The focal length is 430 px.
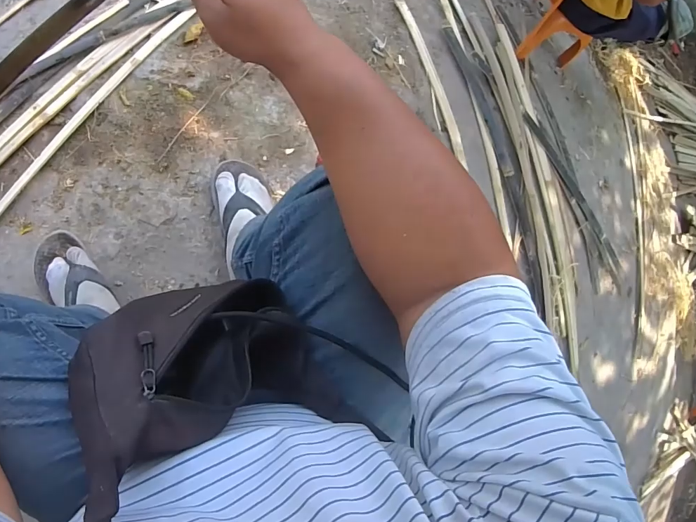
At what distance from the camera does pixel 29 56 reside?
24.0cm

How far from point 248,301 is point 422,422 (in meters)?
0.167

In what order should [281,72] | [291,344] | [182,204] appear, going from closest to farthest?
[281,72] < [291,344] < [182,204]

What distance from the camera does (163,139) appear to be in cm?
69.2

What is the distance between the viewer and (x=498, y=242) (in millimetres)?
313

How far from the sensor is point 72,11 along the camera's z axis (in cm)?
25.3

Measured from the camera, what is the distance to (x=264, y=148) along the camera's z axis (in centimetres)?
77.1

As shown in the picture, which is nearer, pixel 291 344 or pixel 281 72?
pixel 281 72

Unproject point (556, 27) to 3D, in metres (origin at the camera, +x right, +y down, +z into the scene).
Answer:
(0.604, -0.587, 0.938)

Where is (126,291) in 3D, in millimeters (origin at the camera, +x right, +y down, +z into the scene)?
(-365, 54, 652)

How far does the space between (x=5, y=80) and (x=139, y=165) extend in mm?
443

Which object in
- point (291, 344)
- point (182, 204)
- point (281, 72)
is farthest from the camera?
point (182, 204)

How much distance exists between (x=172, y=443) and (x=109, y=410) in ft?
0.176

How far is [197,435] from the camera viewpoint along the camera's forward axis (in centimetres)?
28.4

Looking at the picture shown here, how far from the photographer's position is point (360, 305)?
0.373 metres

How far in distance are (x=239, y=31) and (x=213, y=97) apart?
0.515m

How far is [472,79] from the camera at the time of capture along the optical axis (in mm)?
945

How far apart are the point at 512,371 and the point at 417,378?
7.0cm

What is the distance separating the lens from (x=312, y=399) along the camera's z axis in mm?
363

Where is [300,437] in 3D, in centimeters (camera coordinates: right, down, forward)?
(-2.8, 12.5, 29.0)

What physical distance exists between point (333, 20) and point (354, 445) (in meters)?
0.870

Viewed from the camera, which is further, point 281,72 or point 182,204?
point 182,204
